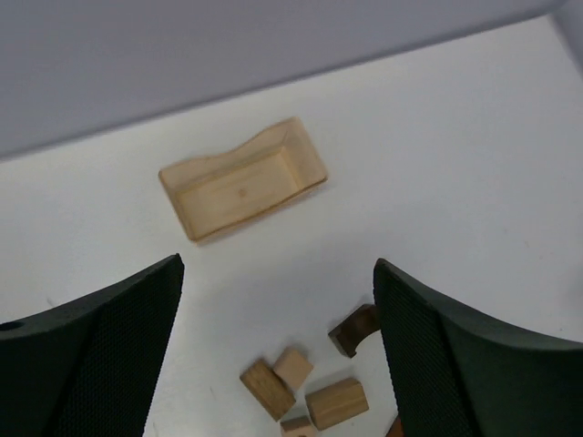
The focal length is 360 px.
1. In the camera image, which side of the brownish-tan wooden block at [264, 384] is the gripper on: left or right?
right
2. Work out the camera-relative left/right, up/down and forward/back move that takes the brownish-tan wooden block at [264, 384] to the spot where the tan cube at [292, 368] is. (Unit: cm) Use signs: + is right and up and forward.
[2.9, 1.6, 0.2]
